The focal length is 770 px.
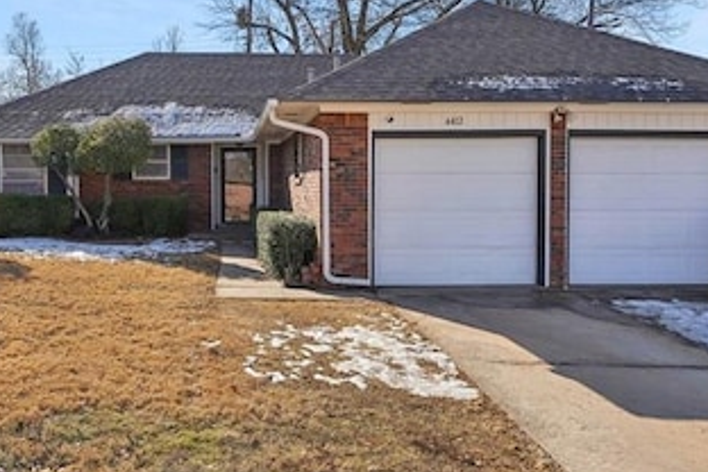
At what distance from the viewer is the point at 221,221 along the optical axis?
17.4 m

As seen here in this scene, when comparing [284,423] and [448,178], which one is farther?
[448,178]

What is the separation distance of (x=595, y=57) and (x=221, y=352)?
7.55 meters

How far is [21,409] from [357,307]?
439cm

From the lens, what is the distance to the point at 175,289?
9.14 m

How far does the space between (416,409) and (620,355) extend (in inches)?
100

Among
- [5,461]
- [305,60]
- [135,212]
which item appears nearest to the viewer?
[5,461]

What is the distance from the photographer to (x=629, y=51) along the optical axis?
37.8 ft

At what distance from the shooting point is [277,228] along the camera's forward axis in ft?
32.3

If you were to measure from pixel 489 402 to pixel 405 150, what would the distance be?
5.05 m

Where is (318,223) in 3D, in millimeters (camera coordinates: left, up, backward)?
(477, 169, -9925)

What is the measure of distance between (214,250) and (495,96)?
20.3 ft

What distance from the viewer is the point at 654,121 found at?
1021 centimetres

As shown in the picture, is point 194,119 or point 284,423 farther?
point 194,119

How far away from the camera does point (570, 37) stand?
11.9 m

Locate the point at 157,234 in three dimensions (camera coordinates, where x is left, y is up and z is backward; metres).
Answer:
(4.15, 0.02, -15.81)

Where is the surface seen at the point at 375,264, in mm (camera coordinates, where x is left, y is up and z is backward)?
(-244, -349, -9882)

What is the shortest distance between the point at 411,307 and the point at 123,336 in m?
3.34

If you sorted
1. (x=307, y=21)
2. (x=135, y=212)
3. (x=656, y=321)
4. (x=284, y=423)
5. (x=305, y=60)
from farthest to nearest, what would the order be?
1. (x=307, y=21)
2. (x=305, y=60)
3. (x=135, y=212)
4. (x=656, y=321)
5. (x=284, y=423)

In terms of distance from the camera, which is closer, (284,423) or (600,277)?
(284,423)

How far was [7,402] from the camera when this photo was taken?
4650 mm

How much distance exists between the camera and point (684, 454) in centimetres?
460

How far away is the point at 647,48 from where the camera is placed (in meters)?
11.6
